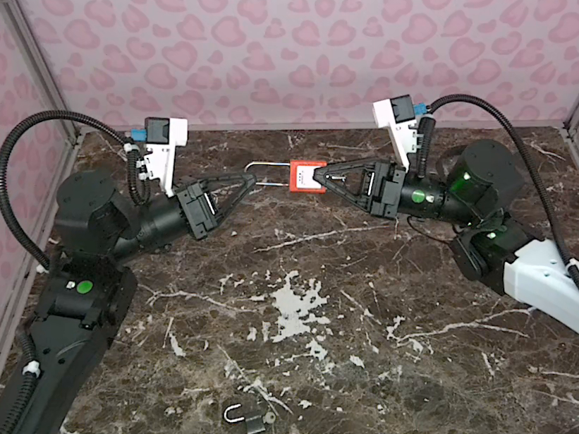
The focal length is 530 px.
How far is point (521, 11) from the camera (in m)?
1.049
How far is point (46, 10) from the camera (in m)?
1.029
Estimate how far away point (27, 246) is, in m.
0.541
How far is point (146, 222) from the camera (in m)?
0.592
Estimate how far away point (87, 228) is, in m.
0.504
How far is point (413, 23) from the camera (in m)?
1.070
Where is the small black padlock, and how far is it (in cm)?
(254, 425), 81.0 cm
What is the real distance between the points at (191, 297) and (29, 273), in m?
0.339
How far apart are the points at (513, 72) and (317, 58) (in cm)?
43.1
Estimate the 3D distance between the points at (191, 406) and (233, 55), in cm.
67.7
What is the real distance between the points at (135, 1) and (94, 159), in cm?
37.2
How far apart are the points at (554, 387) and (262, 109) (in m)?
0.798
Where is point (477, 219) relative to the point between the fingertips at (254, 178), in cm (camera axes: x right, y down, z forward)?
25.5, 4.4, -6.5
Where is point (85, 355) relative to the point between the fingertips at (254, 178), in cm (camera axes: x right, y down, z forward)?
-14.8, 16.6, -15.4
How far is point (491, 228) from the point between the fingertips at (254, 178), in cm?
28.7
